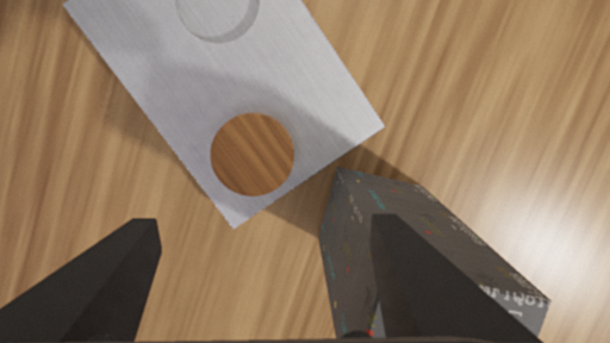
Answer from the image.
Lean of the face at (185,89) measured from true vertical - 90°
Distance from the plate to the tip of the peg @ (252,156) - 0.7 cm
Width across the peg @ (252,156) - 3.8 cm
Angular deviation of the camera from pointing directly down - 14°
